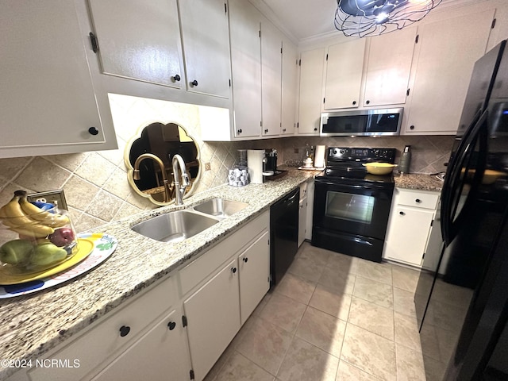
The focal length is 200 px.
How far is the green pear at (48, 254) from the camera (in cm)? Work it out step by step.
Edges: (29, 257), (67, 253)
Physical size ≈ 13.8 cm
Size in the image = √((67 - 29)² + (257 - 253)²) = 38 px
Depth = focal length · physical size / size in the image = 200 · 13.8 / 38 = 72.6 cm
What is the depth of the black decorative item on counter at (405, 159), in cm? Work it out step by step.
Edges: (407, 145), (403, 173)
Physical size ≈ 33.6 cm
Size in the image = √((407 - 403)² + (173 - 145)²) = 28 px
Depth = focal length · physical size / size in the image = 200 · 33.6 / 28 = 240.0 cm
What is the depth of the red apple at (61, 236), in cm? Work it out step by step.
Edges: (48, 237), (74, 237)
Physical size ≈ 10.5 cm
Size in the image = 74 - 48 = 26 px
Depth = focal length · physical size / size in the image = 200 · 10.5 / 26 = 80.8 cm
